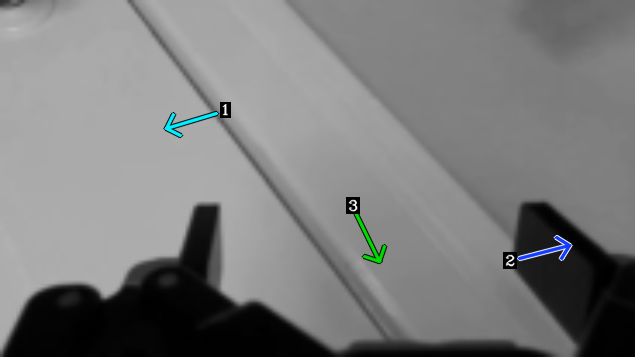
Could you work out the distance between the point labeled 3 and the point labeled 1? 0.151 m.
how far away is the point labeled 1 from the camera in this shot 0.335 m.
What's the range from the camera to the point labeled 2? 0.139 m.
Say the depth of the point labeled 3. 0.323 m.
